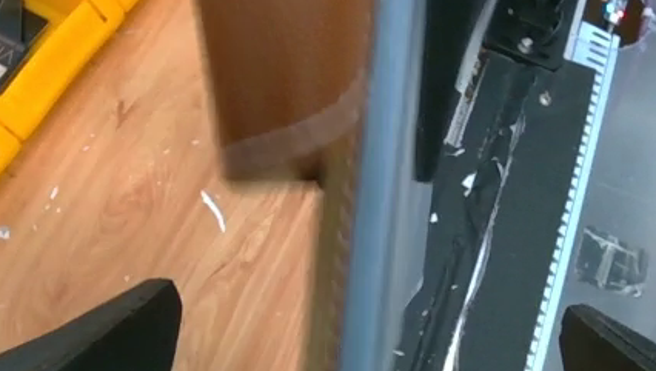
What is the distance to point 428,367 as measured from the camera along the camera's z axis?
1.457ft

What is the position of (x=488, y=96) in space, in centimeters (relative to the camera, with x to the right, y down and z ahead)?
(13.0, -7.2, 52.8)

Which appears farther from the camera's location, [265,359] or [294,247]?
[294,247]

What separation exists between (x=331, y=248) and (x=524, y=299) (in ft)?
1.35

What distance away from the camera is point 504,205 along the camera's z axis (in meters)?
0.49

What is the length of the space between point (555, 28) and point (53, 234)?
1.391 ft

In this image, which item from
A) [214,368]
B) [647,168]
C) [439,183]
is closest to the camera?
[214,368]

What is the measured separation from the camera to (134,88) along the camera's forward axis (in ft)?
1.60

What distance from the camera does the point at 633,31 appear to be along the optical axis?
1.891ft

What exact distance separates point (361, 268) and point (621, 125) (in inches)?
20.24

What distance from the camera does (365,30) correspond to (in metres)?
0.09

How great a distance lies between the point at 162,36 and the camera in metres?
0.51

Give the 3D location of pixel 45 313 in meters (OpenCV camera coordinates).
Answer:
(-0.176, 0.080, 0.425)

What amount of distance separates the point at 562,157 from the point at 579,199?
3.6 centimetres

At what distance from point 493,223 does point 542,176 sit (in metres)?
0.06

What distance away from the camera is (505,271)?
1.561 feet

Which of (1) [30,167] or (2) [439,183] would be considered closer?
(1) [30,167]

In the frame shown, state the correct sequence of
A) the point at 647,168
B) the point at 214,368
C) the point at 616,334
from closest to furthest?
the point at 616,334 → the point at 214,368 → the point at 647,168

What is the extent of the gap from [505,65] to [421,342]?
24.0cm

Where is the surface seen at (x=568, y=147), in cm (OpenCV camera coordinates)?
(19.3, -3.1, 52.0)

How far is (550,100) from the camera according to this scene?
1.753 feet

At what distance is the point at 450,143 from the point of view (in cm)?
50.7

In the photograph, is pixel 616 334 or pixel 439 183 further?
pixel 439 183
